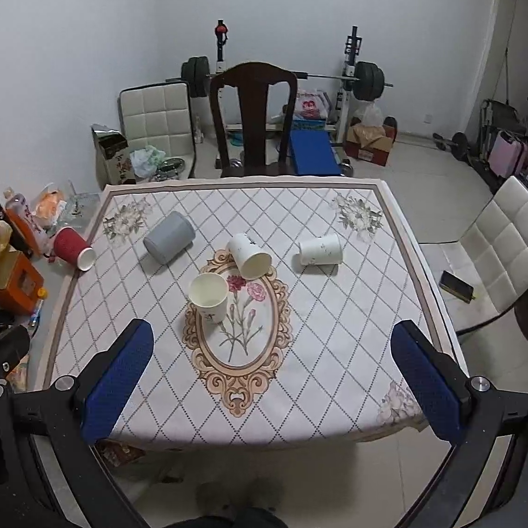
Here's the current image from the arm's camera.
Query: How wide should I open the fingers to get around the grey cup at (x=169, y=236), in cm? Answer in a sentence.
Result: The estimated width of the grey cup at (x=169, y=236) is 12.0 cm.
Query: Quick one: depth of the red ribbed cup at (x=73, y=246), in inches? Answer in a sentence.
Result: The camera is separated from the red ribbed cup at (x=73, y=246) by 23.2 in.
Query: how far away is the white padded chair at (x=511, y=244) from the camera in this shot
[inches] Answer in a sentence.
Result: The distance from the camera to the white padded chair at (x=511, y=244) is 32.8 in.
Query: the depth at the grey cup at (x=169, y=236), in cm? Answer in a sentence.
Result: Looking through the camera, the grey cup at (x=169, y=236) is about 61.9 cm away.
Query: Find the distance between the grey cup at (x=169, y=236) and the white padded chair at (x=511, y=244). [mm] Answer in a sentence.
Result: The estimated distance from the white padded chair at (x=511, y=244) to the grey cup at (x=169, y=236) is 1193 mm.
